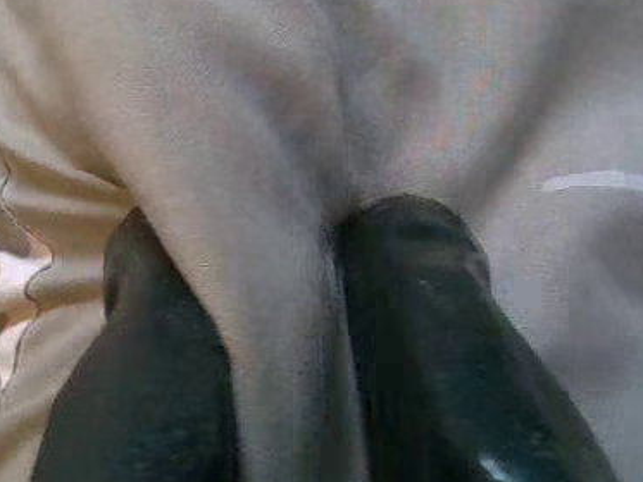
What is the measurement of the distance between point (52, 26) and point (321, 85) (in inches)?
1.33

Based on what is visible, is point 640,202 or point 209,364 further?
point 640,202

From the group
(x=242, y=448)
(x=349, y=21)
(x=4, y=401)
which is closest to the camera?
(x=242, y=448)

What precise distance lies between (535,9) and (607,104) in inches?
0.74

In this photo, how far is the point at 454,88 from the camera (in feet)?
0.33

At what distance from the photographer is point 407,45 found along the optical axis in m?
0.10

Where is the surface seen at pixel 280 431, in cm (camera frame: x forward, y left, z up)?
(6.4, 0.4, -1.7)

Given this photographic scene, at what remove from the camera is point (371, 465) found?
0.223 feet

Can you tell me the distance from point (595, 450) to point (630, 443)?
0.126ft

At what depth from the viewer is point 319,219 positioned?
0.08m

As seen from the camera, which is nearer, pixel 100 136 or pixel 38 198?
pixel 100 136

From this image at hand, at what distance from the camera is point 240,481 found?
5.9 centimetres

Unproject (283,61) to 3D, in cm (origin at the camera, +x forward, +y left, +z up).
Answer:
(8.3, 0.5, 2.2)

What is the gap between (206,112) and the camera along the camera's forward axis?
0.07 meters

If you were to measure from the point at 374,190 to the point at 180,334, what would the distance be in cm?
4.2

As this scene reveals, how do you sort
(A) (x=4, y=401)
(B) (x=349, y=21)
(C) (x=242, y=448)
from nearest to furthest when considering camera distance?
(C) (x=242, y=448)
(B) (x=349, y=21)
(A) (x=4, y=401)

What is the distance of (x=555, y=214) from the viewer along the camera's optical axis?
0.10m

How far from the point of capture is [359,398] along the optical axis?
71 mm

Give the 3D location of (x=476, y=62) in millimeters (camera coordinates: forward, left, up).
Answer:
(102, -22, 26)

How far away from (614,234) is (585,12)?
0.03 m

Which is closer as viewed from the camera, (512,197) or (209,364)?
(209,364)

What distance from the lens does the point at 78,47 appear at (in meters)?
0.07

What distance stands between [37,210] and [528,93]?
0.08 metres
